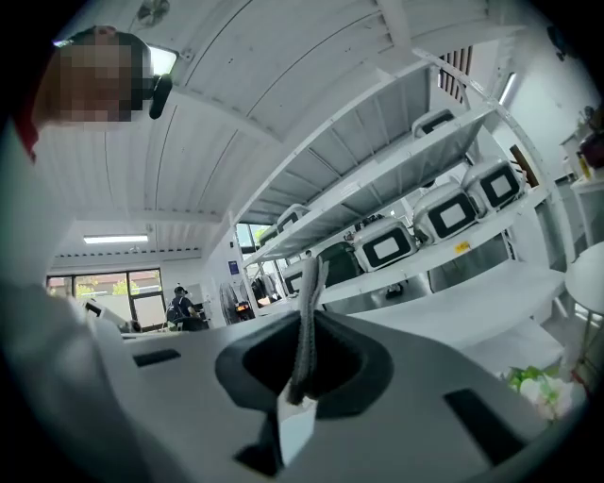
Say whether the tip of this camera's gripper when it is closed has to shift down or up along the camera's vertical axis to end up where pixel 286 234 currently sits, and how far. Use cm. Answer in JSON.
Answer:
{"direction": "up", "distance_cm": 8.9}

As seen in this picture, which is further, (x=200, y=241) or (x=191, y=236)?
(x=200, y=241)

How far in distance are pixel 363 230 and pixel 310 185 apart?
27.06 inches

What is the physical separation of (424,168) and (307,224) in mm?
806

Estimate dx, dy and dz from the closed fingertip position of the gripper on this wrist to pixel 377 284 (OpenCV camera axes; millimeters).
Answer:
(301, 135, 446)

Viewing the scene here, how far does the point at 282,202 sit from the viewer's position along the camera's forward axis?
1348 mm

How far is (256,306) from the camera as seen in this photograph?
110.7 centimetres

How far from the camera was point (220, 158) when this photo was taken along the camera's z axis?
1.586m

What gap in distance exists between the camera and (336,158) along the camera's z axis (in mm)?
1008

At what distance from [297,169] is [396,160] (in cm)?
70.0

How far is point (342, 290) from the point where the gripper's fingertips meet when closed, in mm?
601

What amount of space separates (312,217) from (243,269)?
2.737ft

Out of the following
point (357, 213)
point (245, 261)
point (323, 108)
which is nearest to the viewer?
point (357, 213)

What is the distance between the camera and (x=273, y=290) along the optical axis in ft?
15.826

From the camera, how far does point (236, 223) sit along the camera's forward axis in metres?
1.274

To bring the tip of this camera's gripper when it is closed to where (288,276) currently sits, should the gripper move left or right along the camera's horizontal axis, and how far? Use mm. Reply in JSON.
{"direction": "left", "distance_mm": 146}

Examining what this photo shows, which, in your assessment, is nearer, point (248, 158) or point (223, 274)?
point (248, 158)

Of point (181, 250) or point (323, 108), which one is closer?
point (323, 108)

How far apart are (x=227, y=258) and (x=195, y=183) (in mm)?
3132

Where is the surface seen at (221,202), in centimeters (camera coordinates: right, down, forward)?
(-165.5, -72.8, 241.9)

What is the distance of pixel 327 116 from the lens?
1298 mm

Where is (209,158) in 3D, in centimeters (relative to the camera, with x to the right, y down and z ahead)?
(-130.4, -108.9, 149.4)

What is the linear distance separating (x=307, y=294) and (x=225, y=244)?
5.189 meters

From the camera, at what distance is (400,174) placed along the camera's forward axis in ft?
2.138

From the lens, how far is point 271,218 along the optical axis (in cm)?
154.3

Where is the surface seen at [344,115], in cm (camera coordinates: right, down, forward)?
(20.4, -68.7, 61.6)

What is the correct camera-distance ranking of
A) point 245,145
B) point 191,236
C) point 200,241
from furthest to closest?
point 200,241 > point 191,236 > point 245,145
